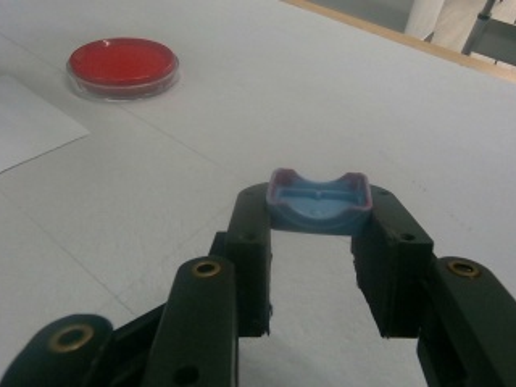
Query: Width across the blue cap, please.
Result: 12 millimeters
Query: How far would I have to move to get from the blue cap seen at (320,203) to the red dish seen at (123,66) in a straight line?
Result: 240 millimeters
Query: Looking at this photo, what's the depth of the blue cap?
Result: 81 millimeters
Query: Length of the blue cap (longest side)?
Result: 24 millimeters
